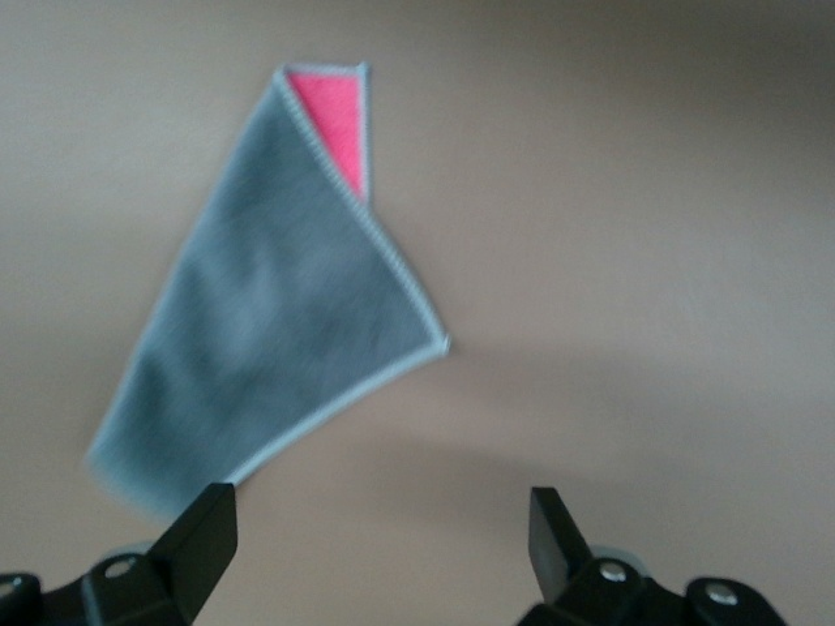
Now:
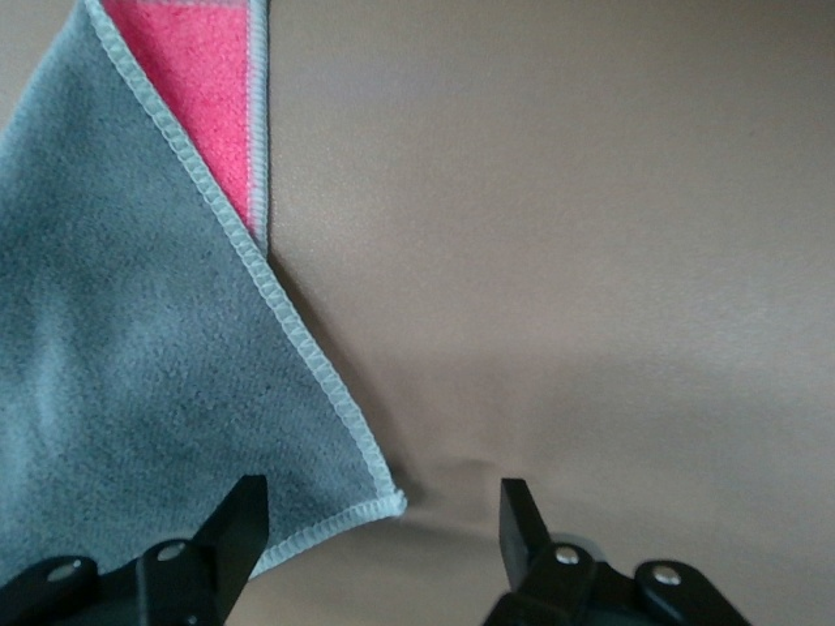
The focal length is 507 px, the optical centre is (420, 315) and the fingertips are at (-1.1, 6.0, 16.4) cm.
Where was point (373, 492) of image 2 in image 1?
[431, 341]
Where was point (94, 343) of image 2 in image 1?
[285, 265]
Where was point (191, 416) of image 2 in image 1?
[337, 303]
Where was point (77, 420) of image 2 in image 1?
[278, 305]
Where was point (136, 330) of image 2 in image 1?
[307, 257]
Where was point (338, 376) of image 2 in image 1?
[414, 281]
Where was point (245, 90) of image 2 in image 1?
[357, 126]
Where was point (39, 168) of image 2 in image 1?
[251, 171]
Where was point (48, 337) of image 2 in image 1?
[260, 262]
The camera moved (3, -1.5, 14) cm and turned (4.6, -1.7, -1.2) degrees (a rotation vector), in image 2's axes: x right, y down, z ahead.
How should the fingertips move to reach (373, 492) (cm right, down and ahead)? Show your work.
Match in image 1: (431, 341)
Lens distortion: small
Without the rotation = (431, 341) rotated by (-4.6, 1.7, 1.2) degrees = (445, 383)
Parallax in y = 383 − 492 = -109 px
Pixels from centre = 383 − 315 = 68 px
Depth = (focal length × move down − pixels from centre × move ahead) ÷ parallax = (507 × (-1.5) − 68 × 14) ÷ (-109) = (-760.5 − 952) ÷ (-109) = -1712.5 ÷ (-109) = 15.7 cm
Right of the camera = (x − centre x) × depth ÷ focal length = (373 − 420) × 15.7 ÷ 507 = -1.5 cm
Down from the camera = (y − centre y) × depth ÷ focal length = (492 − 315) × 15.7 ÷ 507 = 5.5 cm
Offset = (right, down, depth) − fingertips = (-1.5, 5.5, 15.7) − (-1.1, 6.0, 16.4) = (-0.4, -0.5, -0.7) cm
Between the fingers? yes
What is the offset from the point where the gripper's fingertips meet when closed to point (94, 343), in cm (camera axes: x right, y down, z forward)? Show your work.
Match in image 1: (285, 265)
Lens distortion: small
Without the rotation = (285, 265) rotated by (-4.6, 1.7, 1.2) degrees = (302, 303)
Parallax in x = 302 − 94 = 208 px
Pixels from centre = 302 − 420 = -118 px
Depth = (focal length × move right − pixels from centre × move ahead) ÷ parallax = (507 × 3 − (-118) × 14) ÷ 208 = (1521 − (-1652)) ÷ 208 = 3173 ÷ 208 = 15.3 cm
Right of the camera = (x − centre x) × depth ÷ focal length = (94 − 420) × 15.3 ÷ 507 = -9.8 cm
Down from the camera = (y − centre y) × depth ÷ focal length = (343 − 315) × 15.3 ÷ 507 = 0.8 cm
Offset = (right, down, depth) − fingertips = (-9.8, 0.8, 15.3) − (-1.1, 6.0, 16.4) = (-8.7, -5.2, -1.1) cm
Between the fingers? no
